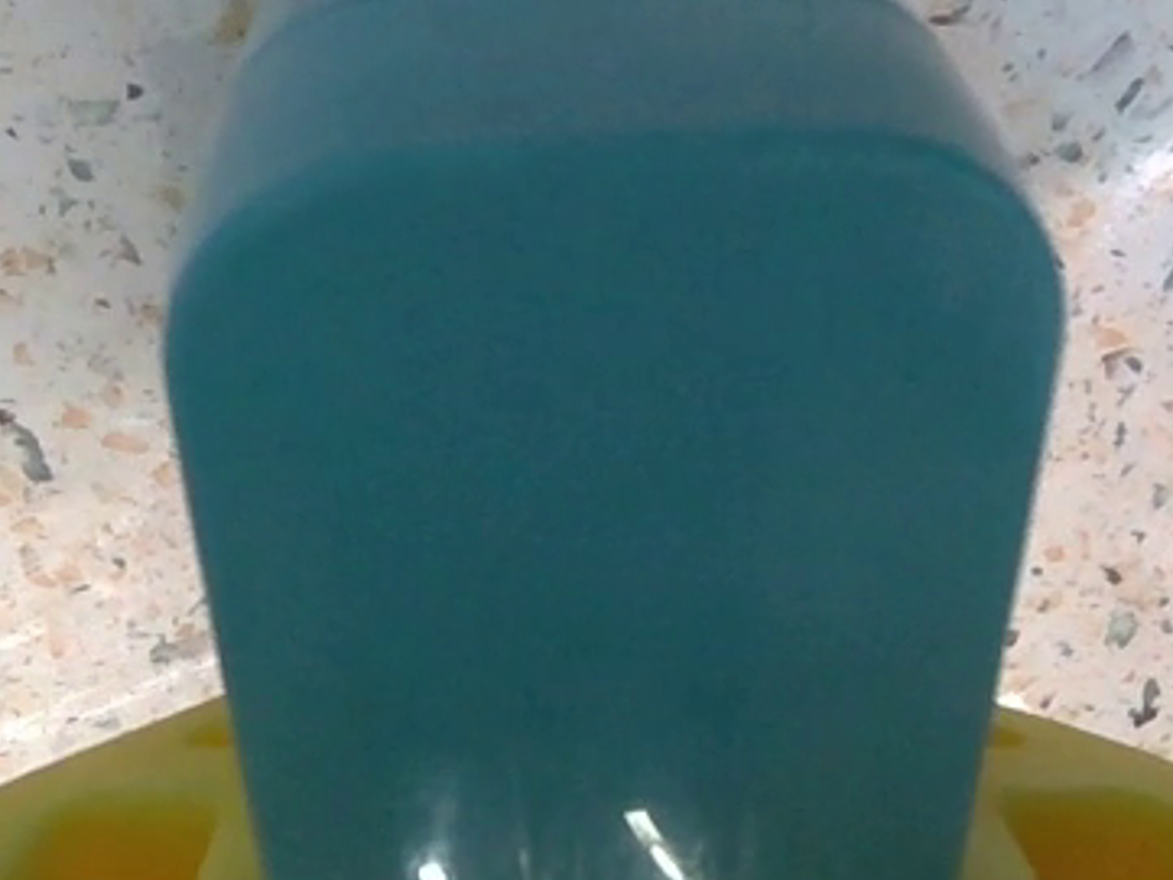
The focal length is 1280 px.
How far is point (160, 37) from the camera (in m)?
0.10
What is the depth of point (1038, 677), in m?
0.14
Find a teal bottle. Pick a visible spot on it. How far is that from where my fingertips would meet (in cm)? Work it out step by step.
Where the fingertips would meet: pixel (608, 738), depth ≈ 9.3 cm
Teal bottle: pixel (618, 326), depth ≈ 4.8 cm
Forward = object depth − fingertip depth = 4.8 − 9.3 = -4.5 cm
Right of the fingertips ≈ 0.0 cm
Down from the fingertips ≈ -3.2 cm
Straight-line distance = √(forward² + right² + down²) = √((-4.5)² + 0.0² + (-3.2)²) = 5.5 cm
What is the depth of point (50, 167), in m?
0.10
